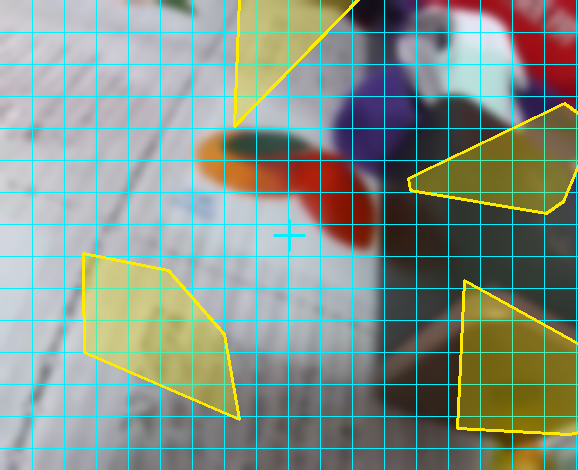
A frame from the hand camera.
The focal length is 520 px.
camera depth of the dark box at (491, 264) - 142 mm
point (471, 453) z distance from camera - 172 mm
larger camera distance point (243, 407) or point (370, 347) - point (370, 347)
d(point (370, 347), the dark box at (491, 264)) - 59 mm
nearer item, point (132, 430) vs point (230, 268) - point (132, 430)
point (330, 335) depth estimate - 176 mm
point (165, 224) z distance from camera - 176 mm
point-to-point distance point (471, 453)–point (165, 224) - 140 mm
